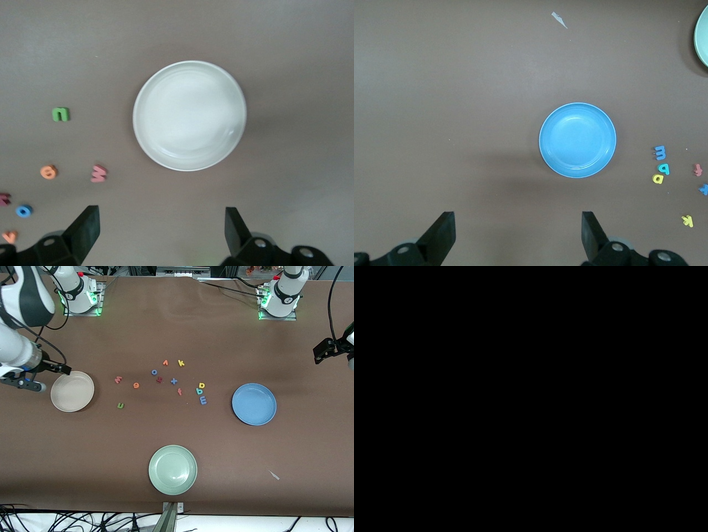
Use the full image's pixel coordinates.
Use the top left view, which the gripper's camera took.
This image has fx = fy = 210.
Question: What left/right and up/down correction puts the beige plate near (189, 115) dead ahead of the jaws? Tell me briefly.
Answer: Approximately 3cm to the right and 7cm up.

Question: what is distance of the beige plate near (189, 115) to the camera
Tell me briefly.
Answer: The beige plate near (189, 115) sits about 39cm away.

